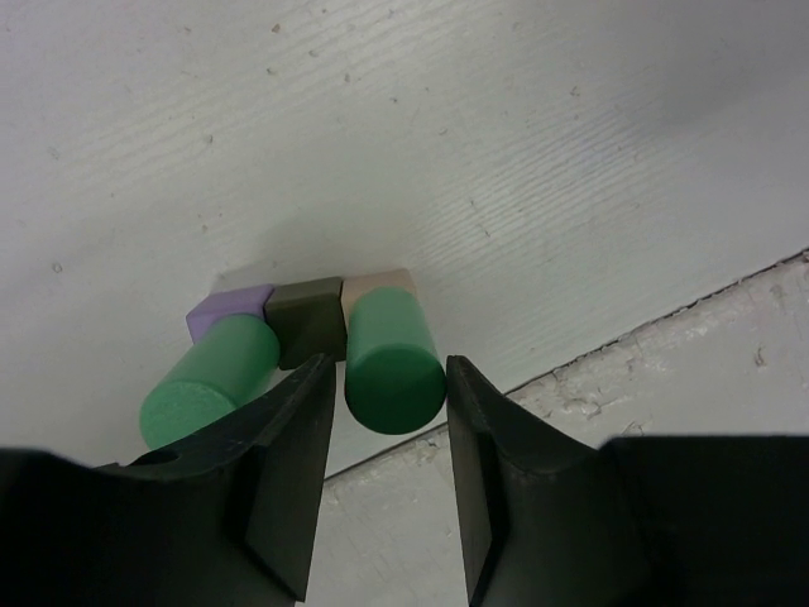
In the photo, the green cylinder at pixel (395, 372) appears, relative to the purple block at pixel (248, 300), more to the right.
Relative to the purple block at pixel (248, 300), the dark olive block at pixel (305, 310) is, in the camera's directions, 1 in right, 0 in down and 0 in back.
